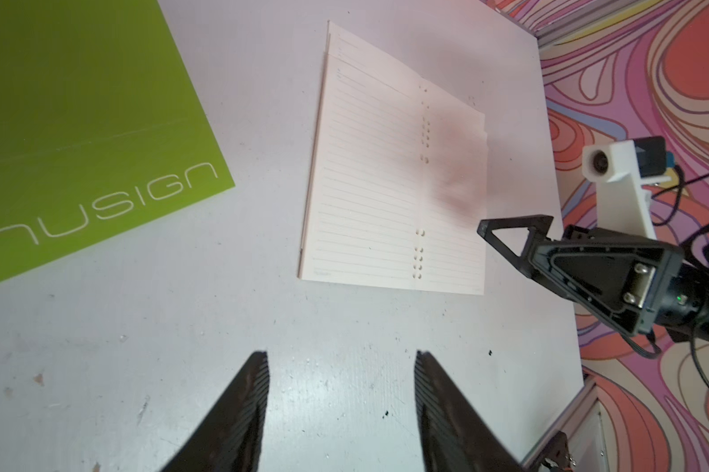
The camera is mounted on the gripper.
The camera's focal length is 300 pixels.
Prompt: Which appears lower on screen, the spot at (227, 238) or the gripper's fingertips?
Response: In the photo, the gripper's fingertips appear lower than the spot at (227, 238).

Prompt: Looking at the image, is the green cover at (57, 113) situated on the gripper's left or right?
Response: I'm going with left.

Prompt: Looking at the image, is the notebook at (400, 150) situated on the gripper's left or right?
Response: I'm going with right.

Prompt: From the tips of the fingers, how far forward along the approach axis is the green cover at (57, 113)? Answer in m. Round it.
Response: Estimated 0.11 m.

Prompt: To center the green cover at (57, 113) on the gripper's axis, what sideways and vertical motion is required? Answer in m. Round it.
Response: Move 0.16 m left and 0.05 m up.

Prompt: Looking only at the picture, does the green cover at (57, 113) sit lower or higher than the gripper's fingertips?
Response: The green cover at (57, 113) is higher in the picture.

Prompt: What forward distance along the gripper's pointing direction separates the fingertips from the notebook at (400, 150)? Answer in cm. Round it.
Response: Estimated 28 cm.

